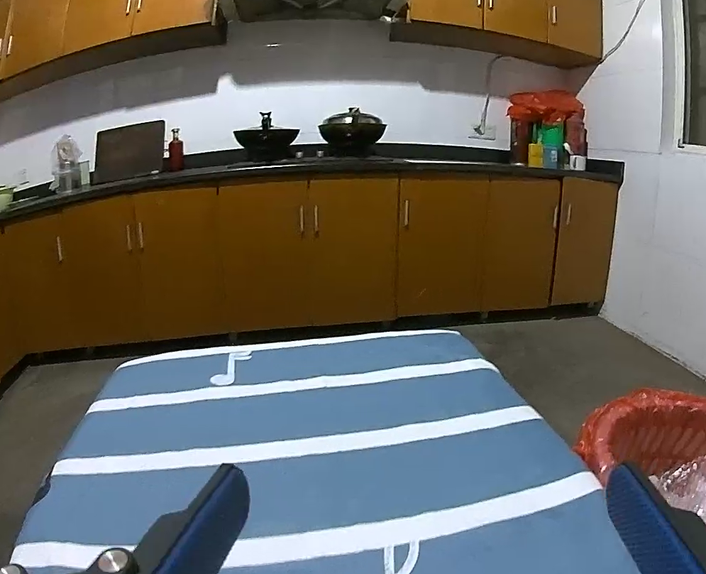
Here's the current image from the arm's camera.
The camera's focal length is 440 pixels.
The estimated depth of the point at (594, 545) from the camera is 25.5 cm.
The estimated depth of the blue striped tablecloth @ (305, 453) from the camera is 40.6 cm.
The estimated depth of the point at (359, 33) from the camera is 212.5 cm.
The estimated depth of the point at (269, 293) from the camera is 186.4 cm.
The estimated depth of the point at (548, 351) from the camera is 176.6 cm.
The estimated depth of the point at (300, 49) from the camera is 210.8 cm.
